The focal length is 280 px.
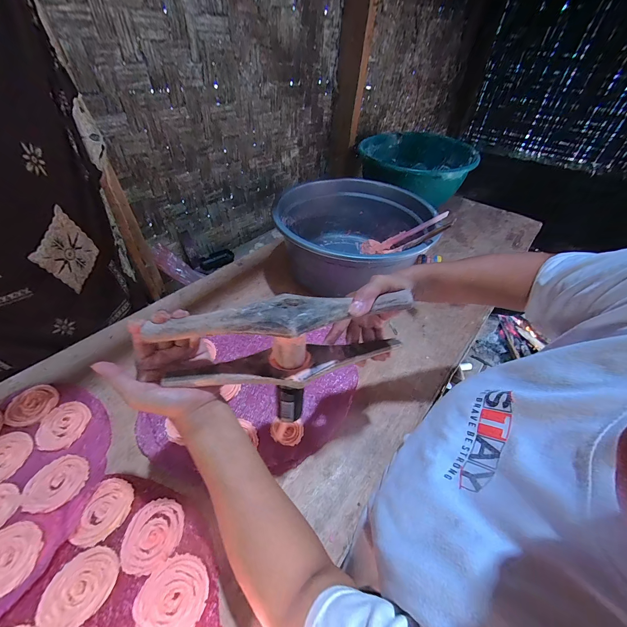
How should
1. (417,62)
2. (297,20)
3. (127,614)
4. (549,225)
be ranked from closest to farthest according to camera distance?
(127,614) → (297,20) → (417,62) → (549,225)

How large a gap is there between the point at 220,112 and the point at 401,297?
74.1 cm

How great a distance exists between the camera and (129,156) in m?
0.640

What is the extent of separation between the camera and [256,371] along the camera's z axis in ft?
1.077

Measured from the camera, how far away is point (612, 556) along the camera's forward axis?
142 millimetres

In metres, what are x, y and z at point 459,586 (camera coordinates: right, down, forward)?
(0.087, 0.162, 0.165)

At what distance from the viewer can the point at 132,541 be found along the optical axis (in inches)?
14.28

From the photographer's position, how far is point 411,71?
115.1 centimetres

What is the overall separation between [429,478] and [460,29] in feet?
5.753

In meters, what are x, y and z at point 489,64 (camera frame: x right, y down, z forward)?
(0.877, -1.239, 1.379)

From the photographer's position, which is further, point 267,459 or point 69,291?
point 69,291

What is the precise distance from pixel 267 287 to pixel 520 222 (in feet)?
2.915

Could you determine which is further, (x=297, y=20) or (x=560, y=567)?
(x=297, y=20)

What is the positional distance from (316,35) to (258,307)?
3.212ft

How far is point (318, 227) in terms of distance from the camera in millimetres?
935

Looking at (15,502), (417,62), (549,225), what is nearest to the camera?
(15,502)

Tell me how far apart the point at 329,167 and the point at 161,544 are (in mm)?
1205

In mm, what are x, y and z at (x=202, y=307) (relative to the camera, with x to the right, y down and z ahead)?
(-269, -15, 672)

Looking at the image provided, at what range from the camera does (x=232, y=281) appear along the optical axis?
747mm

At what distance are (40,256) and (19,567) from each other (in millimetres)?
450

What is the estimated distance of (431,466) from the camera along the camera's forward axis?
0.895 feet

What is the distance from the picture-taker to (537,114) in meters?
1.382

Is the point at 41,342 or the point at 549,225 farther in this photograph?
the point at 549,225
